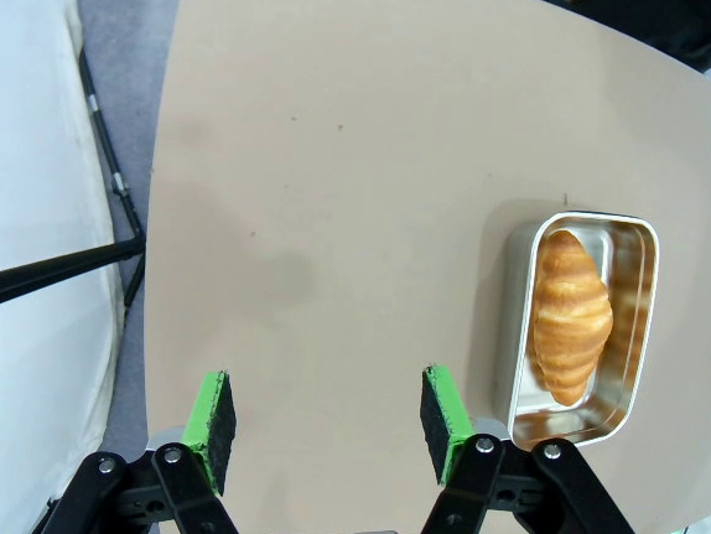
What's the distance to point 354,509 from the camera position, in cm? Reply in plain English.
Approximately 35 centimeters.

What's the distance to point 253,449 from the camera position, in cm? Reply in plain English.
Estimated at 33 centimeters.

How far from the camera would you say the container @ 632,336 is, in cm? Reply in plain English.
That's 33 centimeters.

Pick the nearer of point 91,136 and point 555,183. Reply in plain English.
That would be point 555,183.

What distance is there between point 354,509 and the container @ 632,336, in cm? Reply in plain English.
Close to 28 centimeters.

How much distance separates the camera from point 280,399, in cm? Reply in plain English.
I'd say 33 centimeters.

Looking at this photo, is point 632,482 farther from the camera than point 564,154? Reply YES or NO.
YES

